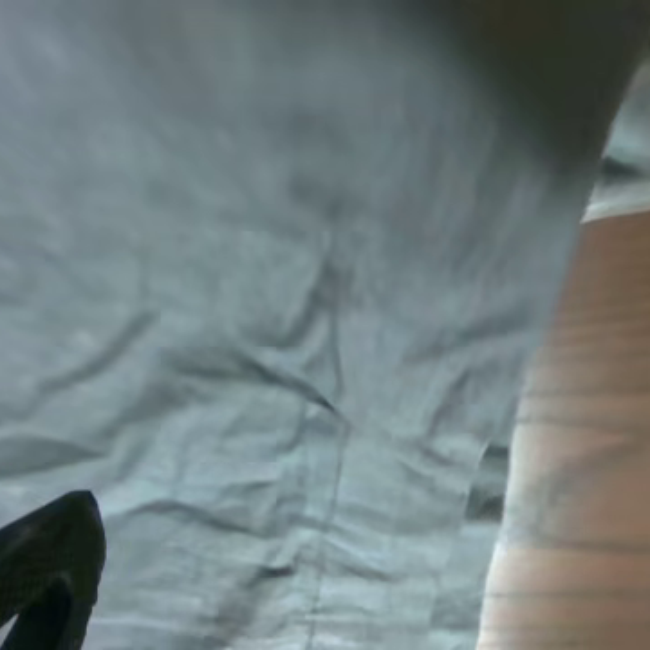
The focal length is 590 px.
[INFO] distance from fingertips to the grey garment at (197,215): 11.4 cm
